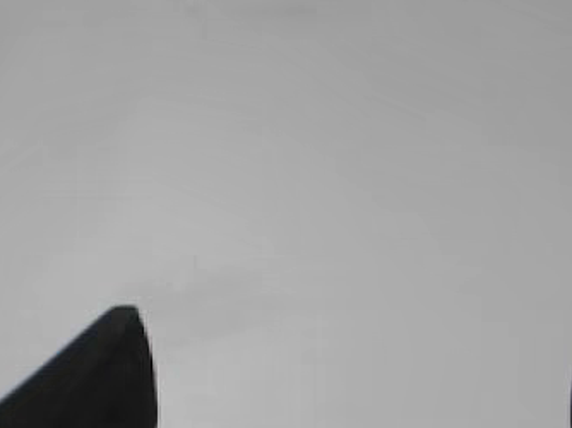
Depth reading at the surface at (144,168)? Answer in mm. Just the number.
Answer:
363
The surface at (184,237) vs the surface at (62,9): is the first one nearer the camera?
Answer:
yes
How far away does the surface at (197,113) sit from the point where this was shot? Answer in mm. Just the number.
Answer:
372
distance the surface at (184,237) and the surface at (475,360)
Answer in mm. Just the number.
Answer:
126
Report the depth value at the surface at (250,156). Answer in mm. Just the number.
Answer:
360
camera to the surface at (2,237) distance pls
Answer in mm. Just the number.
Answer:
356
